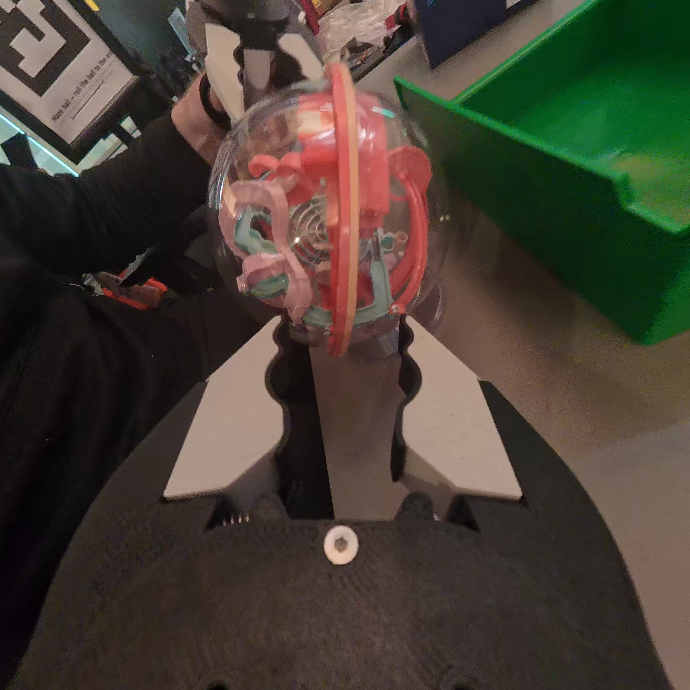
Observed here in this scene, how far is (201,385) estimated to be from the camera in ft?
0.291

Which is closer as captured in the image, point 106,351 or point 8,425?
point 8,425

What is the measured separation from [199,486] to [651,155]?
334mm

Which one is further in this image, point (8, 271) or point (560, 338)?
point (8, 271)

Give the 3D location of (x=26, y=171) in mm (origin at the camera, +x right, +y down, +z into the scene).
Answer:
(-358, -195, 325)

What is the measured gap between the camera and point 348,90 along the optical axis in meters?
0.116

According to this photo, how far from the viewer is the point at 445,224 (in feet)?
0.507

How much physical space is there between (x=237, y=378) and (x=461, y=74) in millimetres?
542

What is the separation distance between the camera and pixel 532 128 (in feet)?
0.927

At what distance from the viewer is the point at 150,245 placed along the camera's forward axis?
41.3 cm

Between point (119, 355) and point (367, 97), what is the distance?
32.1 cm

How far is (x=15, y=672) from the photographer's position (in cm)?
18.9

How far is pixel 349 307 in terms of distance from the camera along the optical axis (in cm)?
12.0

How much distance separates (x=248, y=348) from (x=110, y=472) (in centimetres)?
25.7

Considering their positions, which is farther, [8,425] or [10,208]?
[10,208]

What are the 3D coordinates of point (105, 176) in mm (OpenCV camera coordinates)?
(-281, -198, 340)

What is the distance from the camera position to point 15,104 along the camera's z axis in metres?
0.489

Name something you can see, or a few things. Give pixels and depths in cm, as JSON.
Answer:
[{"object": "dark blue box", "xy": [467, 30], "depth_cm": 42.5}, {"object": "maze ball", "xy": [317, 209], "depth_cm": 12.2}]
